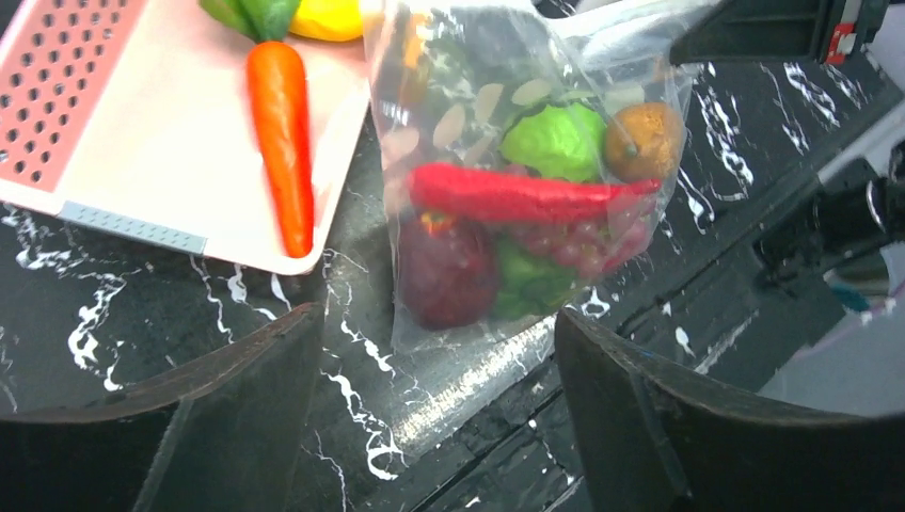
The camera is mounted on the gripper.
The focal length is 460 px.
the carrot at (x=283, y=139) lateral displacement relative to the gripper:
11.7cm to the left
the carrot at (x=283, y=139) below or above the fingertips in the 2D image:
above
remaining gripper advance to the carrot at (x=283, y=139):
20.5cm
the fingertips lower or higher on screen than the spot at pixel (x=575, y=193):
lower
